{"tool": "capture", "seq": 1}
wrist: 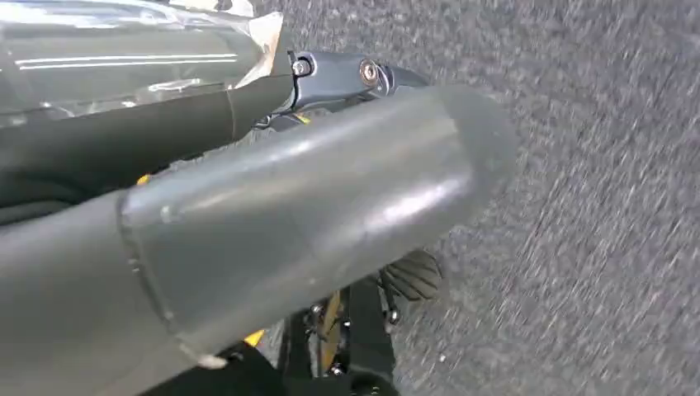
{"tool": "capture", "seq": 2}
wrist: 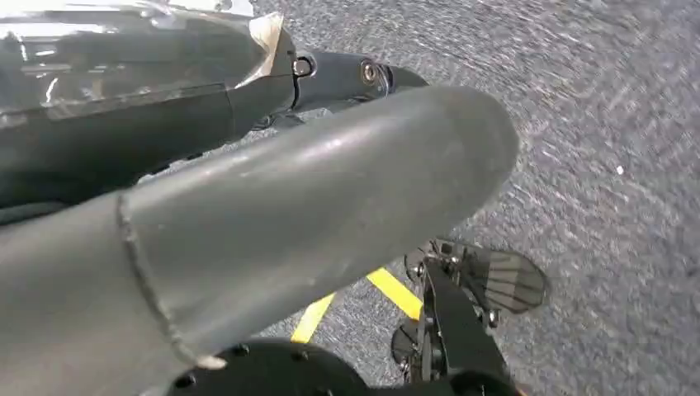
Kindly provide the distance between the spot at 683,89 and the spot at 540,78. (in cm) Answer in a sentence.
The spot at 683,89 and the spot at 540,78 are 13.8 cm apart.
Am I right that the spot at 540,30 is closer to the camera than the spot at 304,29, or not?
yes
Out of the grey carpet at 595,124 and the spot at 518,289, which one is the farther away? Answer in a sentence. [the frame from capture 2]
Of the grey carpet at 595,124 and the spot at 518,289, the more remote from the camera is the spot at 518,289.
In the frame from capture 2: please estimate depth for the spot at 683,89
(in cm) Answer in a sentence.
In camera coordinates, the spot at 683,89 has a depth of 36.9 cm.
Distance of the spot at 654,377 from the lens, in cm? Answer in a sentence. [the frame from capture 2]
The spot at 654,377 is at a depth of 42.2 cm.
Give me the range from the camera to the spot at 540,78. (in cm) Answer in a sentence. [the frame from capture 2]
In camera coordinates, the spot at 540,78 has a depth of 43.8 cm.
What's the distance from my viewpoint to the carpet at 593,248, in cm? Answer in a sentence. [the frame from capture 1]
The camera depth at the carpet at 593,248 is 47.8 cm.
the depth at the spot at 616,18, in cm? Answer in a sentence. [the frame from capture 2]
The spot at 616,18 sits 38.8 cm from the camera.
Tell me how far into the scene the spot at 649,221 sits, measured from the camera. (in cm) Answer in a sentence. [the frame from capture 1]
The z-distance from the camera to the spot at 649,221 is 44.9 cm.
